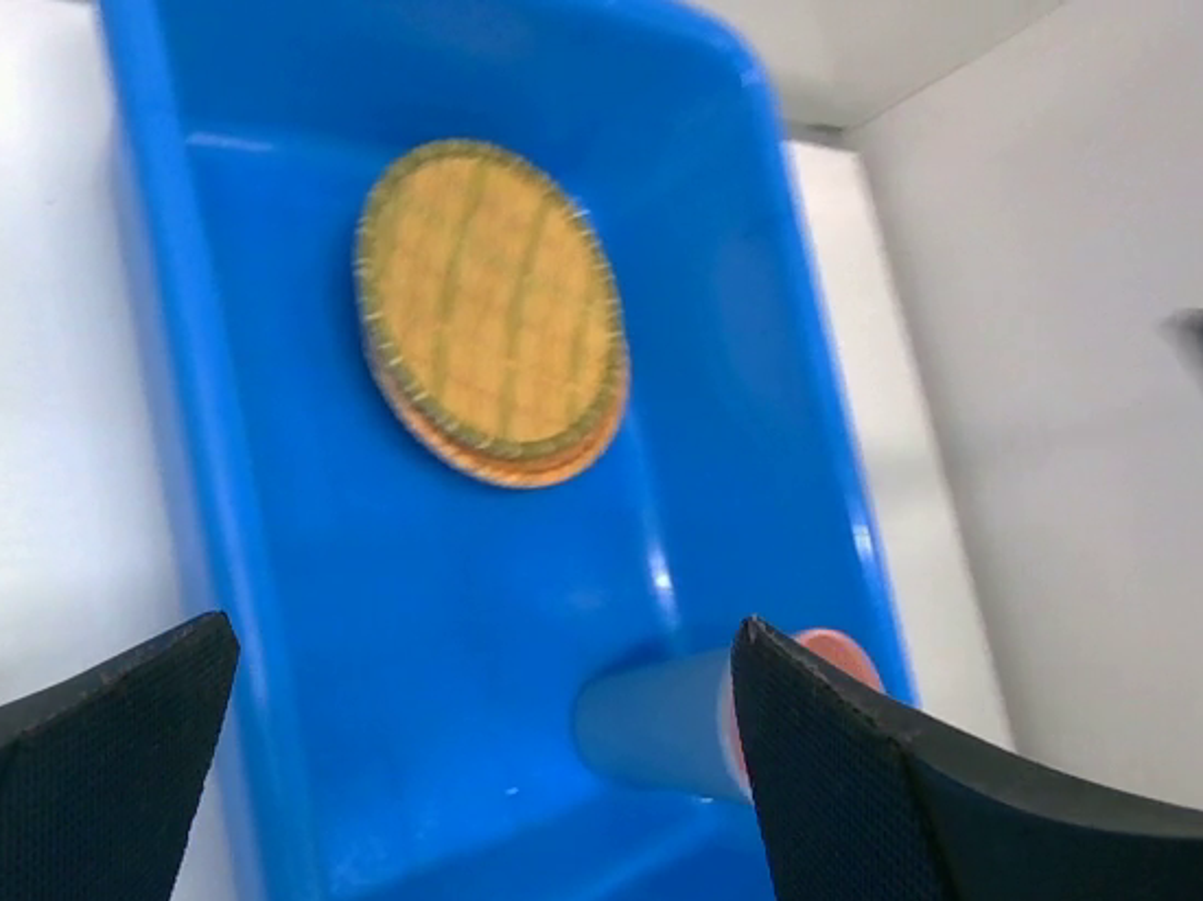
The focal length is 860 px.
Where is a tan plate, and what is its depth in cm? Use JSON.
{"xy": [484, 283], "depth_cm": 48.6}
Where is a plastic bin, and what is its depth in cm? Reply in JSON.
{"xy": [460, 891], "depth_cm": 44.8}
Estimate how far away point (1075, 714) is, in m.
0.802
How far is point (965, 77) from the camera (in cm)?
77.7
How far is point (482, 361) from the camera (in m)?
0.476
